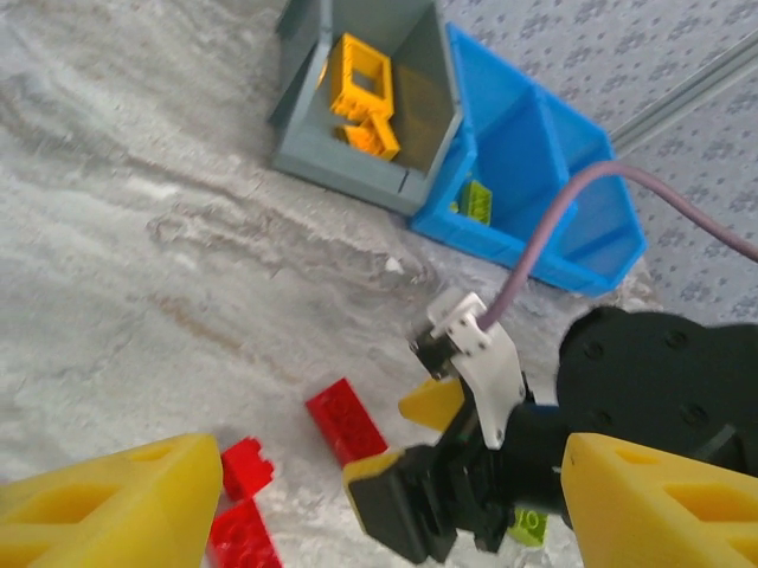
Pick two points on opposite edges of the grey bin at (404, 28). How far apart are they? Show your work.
Actual size ≈ 17.3 cm
Edge pixels: (276, 107), (460, 107)
Apparent size = 460 - 276 = 184 px
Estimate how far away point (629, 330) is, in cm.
16.7
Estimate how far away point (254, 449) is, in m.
0.288
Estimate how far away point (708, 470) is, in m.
0.071
